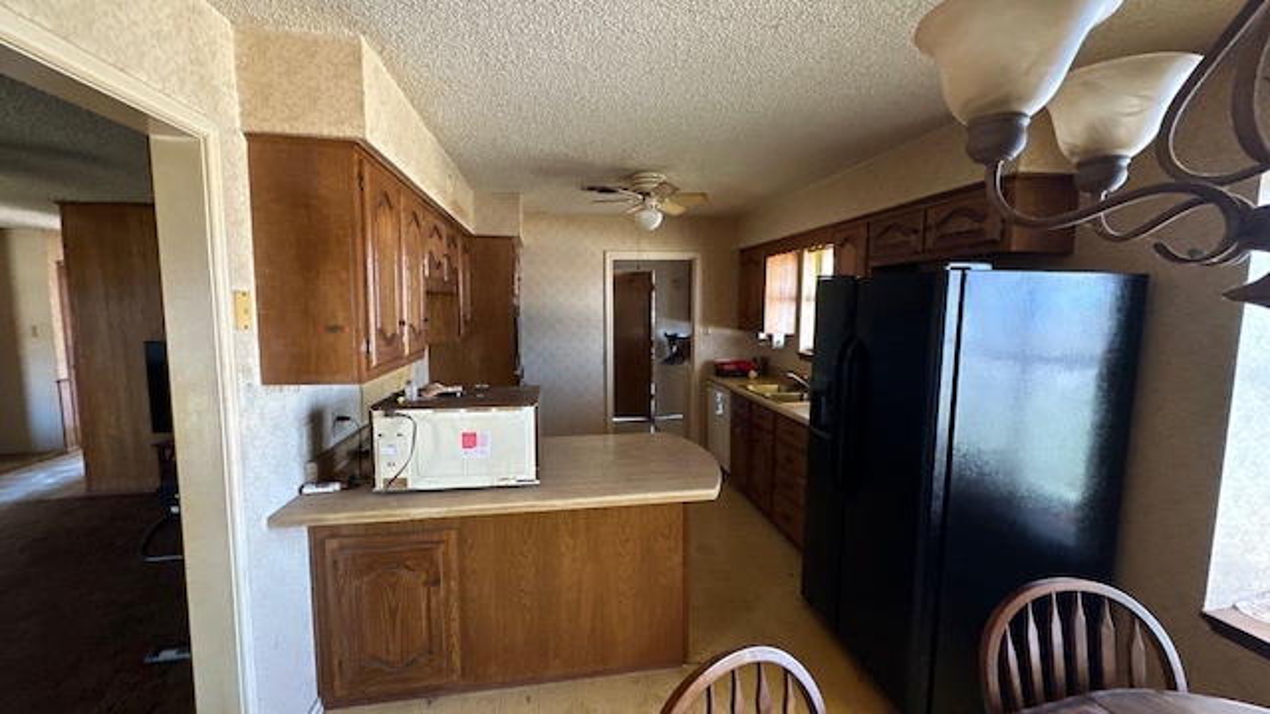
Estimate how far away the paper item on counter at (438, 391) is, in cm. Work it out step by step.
Endpoints: (419, 391), (463, 388)
Physical size ≈ 19.4 cm
Apparent size = sqrt((463 - 419)^2 + (391 - 388)^2) = 44 px
Focal length ≈ 490 px
Depth = focal length * physical size / apparent size = 490 * 19.4 / 44 = 216.0 cm
